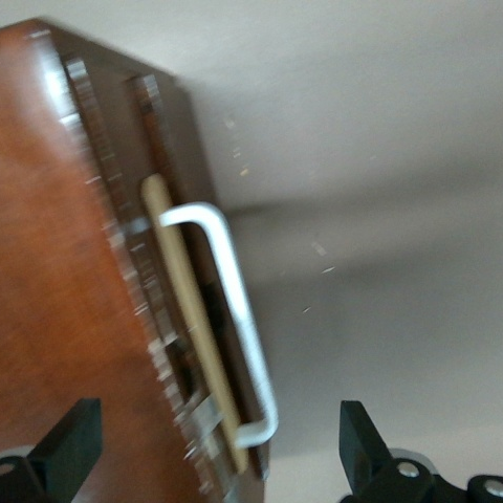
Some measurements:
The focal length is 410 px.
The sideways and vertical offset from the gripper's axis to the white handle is 1.5 centimeters to the right and 5.5 centimeters down.
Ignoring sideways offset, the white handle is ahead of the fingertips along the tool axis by 8.1 centimeters.
